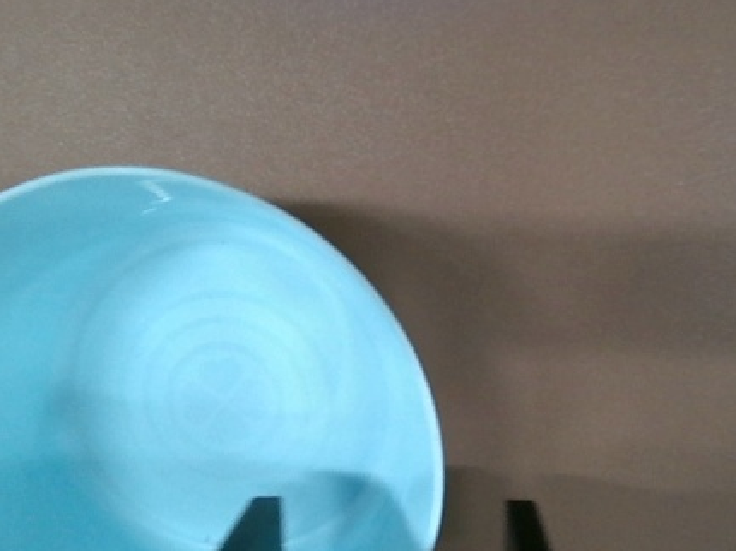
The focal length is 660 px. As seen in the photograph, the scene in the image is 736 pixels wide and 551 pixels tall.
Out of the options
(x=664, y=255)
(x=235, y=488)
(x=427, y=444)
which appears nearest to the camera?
(x=427, y=444)

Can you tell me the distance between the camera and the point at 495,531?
168mm

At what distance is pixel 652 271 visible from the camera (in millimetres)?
156

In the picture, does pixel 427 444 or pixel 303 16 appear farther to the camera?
pixel 303 16

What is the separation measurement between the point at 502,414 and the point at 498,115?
75mm

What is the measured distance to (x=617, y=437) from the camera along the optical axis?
0.161 metres

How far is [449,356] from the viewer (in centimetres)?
16.6

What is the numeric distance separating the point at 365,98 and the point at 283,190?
31 mm

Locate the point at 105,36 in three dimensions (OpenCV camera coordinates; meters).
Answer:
(-0.065, -0.060, 0.174)

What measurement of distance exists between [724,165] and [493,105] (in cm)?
5.7

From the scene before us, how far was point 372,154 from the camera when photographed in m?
0.165

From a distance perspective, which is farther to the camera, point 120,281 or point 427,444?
point 120,281

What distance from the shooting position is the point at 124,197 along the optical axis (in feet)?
0.478

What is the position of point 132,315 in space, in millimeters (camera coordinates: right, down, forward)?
(-59, 10, 174)

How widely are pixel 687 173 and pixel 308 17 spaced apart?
9.9cm

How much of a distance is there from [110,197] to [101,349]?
0.163ft

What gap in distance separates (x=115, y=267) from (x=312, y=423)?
62 mm

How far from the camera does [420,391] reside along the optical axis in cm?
13.3

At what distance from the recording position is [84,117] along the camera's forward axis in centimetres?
17.7

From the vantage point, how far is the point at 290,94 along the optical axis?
0.167m

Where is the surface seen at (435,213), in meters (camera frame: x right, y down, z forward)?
(0.017, -0.015, 0.164)

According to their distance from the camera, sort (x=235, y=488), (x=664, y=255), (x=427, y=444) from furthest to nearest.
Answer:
(x=235, y=488) → (x=664, y=255) → (x=427, y=444)

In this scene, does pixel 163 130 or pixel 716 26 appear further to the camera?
pixel 163 130
